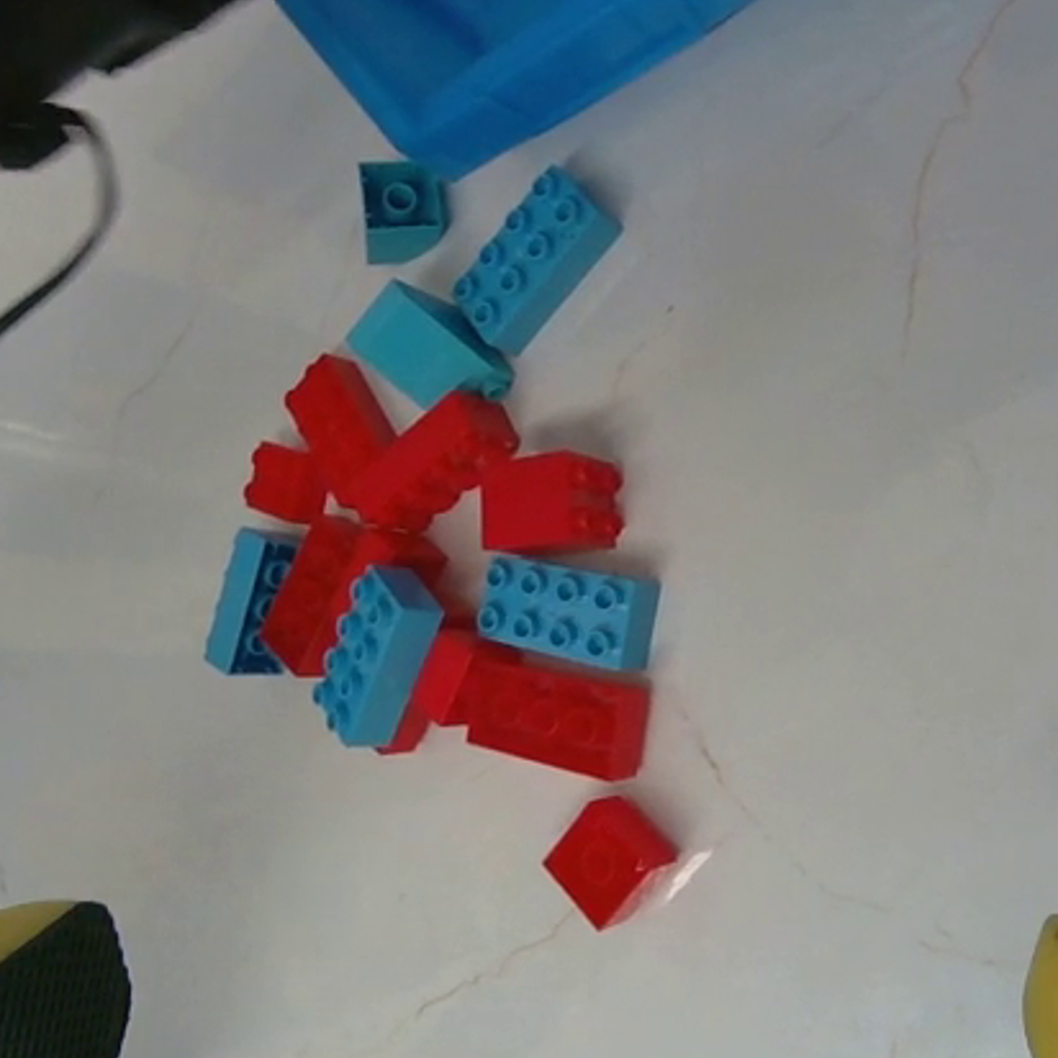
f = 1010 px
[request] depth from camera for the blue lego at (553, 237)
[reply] Its depth is about 37.0 centimeters.
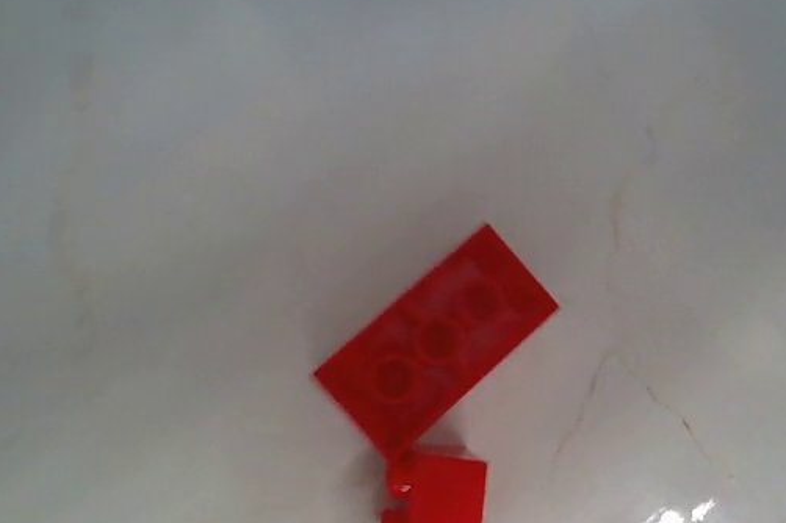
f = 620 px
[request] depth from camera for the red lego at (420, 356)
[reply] Its depth is about 16.6 centimeters.
